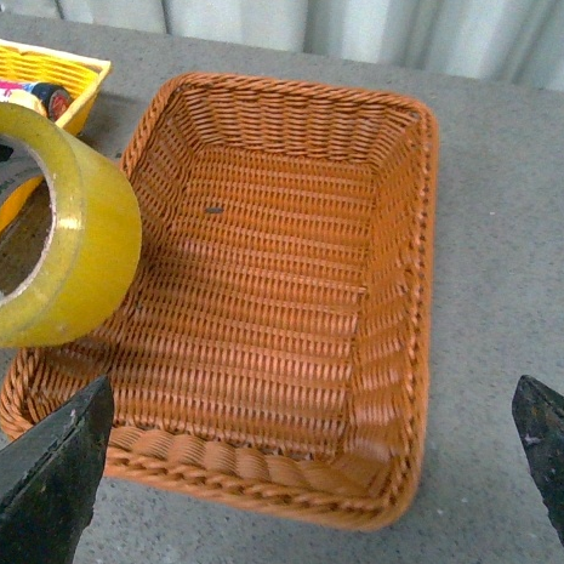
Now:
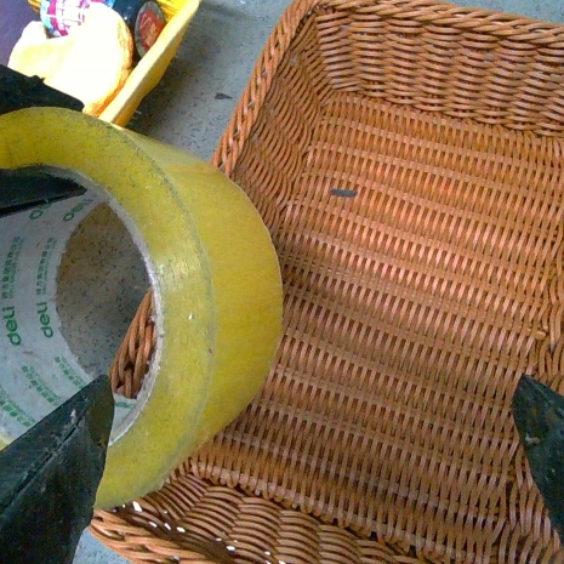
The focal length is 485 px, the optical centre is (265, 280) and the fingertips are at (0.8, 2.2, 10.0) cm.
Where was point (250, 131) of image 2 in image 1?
[136, 165]
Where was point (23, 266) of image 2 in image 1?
out of view
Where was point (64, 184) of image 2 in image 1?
out of view
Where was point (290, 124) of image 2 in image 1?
[170, 165]
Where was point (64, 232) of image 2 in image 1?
out of view
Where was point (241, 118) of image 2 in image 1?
[129, 157]
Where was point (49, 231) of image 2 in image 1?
out of view
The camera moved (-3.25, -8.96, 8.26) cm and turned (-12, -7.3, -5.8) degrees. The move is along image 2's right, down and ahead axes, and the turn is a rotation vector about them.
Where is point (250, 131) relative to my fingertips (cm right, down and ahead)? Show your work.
In image 1: (136, 165)
Lens distortion: small
With the camera's turn undone = (136, 165) rotated by (12, 7.3, 5.8) degrees = (211, 44)
Disparity in y = 44 - 131 = -87 px
Pixels from centre = 44 - 280 = -236 px
Depth = (focal length · move down - pixels from centre · move ahead) / disparity = (485 · (-8.96) - (-236) · 8.26) / (-87) = (-4345.6 - (-1949.36)) / (-87) = -2396.24 / (-87) = 27.5 cm
Right of the camera = (x - centre x) · depth / focal length = (250 - 265) · 27.5 / 485 = -0.9 cm
Down from the camera = (y - centre y) · depth / focal length = (131 - 280) · 27.5 / 485 = -8.4 cm
Offset = (right, down, depth) - fingertips = (-0.9, -8.4, 27.5) - (0.8, 2.2, 10.0) = (-1.7, -10.6, 17.5) cm
Between the fingers? no
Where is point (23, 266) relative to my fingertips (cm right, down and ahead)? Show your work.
In image 1: out of view, so can't triangulate
Estimated depth ≈ 17.0 cm
Right of the camera = (x - centre x) · depth / focal length = (23 - 265) · 17.0 / 485 = -8.5 cm
Down from the camera = (y - centre y) · depth / focal length = (266 - 280) · 17.0 / 485 = -0.5 cm
Offset = (right, down, depth) - fingertips = (-8.5, -0.5, 17.0) - (0.8, 2.2, 10.0) = (-9.3, -2.7, 7.0) cm
Between the fingers? no
